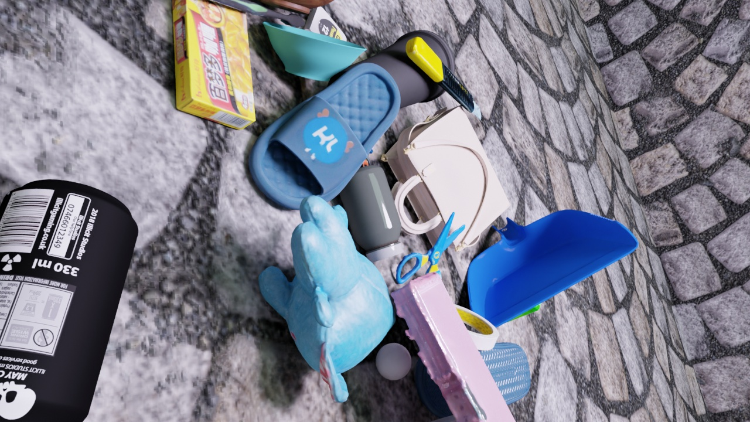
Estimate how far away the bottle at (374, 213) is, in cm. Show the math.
Opposite edges: (360, 167), (390, 257)
True span parallel to the image plane ≈ 11.2 cm
Span in pixels = √((390 − 360)² + (257 − 167)²) = 95 px
Focal length ≈ 540 px
Depth = focal length × true span ÷ span in pixels = 540 × 11.2 ÷ 95 = 63.7 cm
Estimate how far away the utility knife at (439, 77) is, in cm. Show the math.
Opposite edges: (408, 40), (480, 119)
True span parallel to the image plane ≈ 14.8 cm
Span in pixels = √((480 − 408)² + (119 − 40)²) = 107 px
Depth = focal length × true span ÷ span in pixels = 540 × 14.8 ÷ 107 = 74.7 cm
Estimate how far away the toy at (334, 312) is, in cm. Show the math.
Opposite edges: (310, 196), (343, 401)
True span parallel to the image plane ≈ 19.2 cm
Span in pixels = √((343 − 310)² + (401 − 196)²) = 208 px
Depth = focal length × true span ÷ span in pixels = 540 × 19.2 ÷ 208 = 49.8 cm
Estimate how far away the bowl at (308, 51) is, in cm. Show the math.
Opposite edges: (263, 23), (364, 52)
True span parallel to the image plane ≈ 12.3 cm
Span in pixels = √((364 − 263)² + (52 − 23)²) = 105 px
Depth = focal length × true span ÷ span in pixels = 540 × 12.3 ÷ 105 = 63.3 cm
